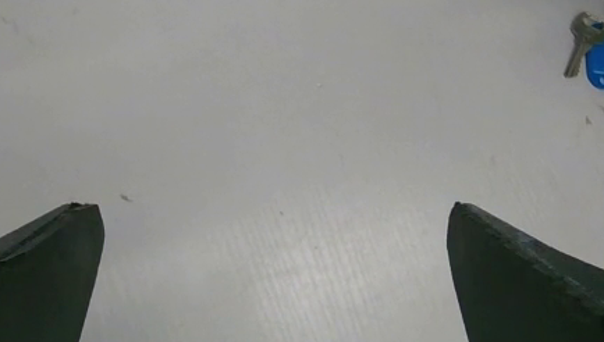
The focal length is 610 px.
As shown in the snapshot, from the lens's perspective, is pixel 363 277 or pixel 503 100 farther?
pixel 503 100

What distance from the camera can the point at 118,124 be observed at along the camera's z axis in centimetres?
34.8

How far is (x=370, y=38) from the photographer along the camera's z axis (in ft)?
1.27

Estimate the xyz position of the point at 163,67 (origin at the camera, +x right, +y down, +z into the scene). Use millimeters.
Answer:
(-84, -63, 360)

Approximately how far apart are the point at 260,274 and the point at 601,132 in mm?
244

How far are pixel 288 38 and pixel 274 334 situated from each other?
179mm

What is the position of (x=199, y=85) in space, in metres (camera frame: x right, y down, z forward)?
(-0.062, -0.052, 0.361)

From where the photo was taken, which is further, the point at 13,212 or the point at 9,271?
the point at 13,212

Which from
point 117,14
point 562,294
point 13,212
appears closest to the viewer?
point 562,294

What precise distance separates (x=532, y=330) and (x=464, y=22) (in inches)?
13.08

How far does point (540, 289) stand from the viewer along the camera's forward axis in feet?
0.33

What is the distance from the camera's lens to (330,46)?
382 mm

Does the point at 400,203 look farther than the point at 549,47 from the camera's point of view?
No

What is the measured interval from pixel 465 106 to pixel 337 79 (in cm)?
8.5

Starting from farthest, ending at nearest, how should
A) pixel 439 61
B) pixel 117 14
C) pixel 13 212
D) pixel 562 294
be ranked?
pixel 439 61 → pixel 117 14 → pixel 13 212 → pixel 562 294

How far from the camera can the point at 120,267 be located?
0.33 m

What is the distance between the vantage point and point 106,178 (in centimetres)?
34.1

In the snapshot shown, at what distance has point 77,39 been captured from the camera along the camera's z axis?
35.3 centimetres

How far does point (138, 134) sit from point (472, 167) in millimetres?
206

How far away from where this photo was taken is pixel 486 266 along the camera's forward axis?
12.5cm

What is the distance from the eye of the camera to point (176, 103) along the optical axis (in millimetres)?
357

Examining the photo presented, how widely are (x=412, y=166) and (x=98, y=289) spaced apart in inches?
7.79

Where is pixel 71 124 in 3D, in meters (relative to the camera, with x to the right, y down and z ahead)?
(-0.133, -0.027, 0.343)
